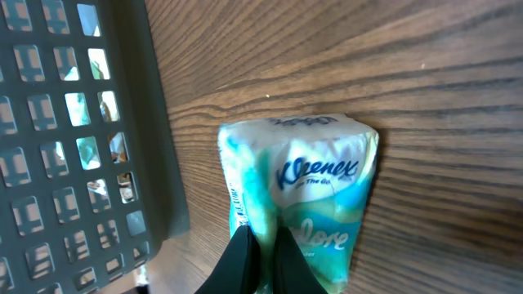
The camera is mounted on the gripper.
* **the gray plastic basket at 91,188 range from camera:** 21.8 centimetres
